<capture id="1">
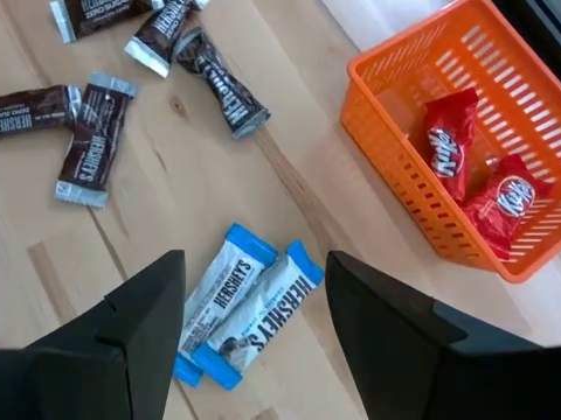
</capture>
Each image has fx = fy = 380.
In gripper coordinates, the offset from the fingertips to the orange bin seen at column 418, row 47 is 115 millimeters to the right, 69 millimeters up and 176 millimeters forward.
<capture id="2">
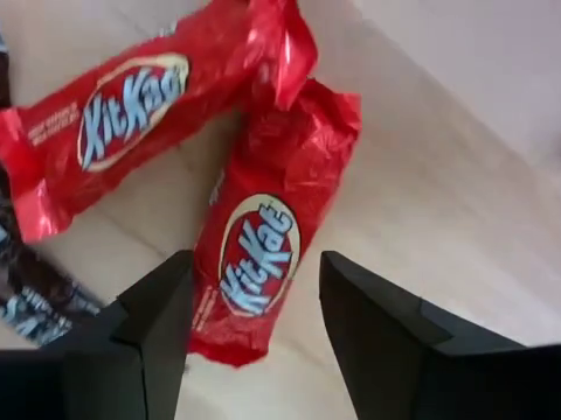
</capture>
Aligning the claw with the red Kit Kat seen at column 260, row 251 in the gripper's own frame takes 3 millimeters to the left and 11 millimeters up.
